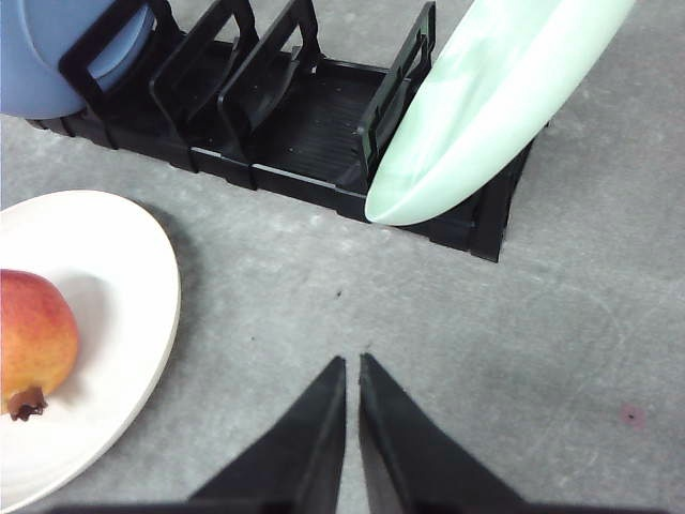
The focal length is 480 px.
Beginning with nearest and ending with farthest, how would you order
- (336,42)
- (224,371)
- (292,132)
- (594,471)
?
(594,471), (224,371), (292,132), (336,42)

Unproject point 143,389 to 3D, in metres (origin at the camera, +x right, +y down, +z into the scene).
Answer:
(-0.108, 0.069, 0.252)

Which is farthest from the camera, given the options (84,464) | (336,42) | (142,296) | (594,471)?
(336,42)

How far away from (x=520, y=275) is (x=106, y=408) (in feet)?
0.79

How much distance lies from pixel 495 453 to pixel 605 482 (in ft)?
0.15

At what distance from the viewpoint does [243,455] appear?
0.08m

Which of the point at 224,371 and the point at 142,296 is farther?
the point at 142,296

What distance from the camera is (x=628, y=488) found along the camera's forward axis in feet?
0.69

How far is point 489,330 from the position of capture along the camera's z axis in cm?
25.5

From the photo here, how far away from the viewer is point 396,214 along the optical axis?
0.659 feet

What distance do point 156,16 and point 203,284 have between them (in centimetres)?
22.9

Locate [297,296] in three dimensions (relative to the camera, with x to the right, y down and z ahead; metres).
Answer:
(-0.032, 0.024, 0.286)

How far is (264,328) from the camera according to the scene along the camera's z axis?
28.0cm

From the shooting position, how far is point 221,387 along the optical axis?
0.27m

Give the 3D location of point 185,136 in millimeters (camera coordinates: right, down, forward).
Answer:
(-113, -81, 330)

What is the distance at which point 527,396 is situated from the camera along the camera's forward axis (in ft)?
0.77

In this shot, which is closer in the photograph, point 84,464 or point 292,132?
point 84,464

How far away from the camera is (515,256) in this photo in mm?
272

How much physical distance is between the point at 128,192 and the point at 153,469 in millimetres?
195

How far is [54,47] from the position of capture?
30.8 centimetres

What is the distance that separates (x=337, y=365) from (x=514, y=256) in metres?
0.18

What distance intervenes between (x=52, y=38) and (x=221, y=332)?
0.21m

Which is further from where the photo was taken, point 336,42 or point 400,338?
point 336,42
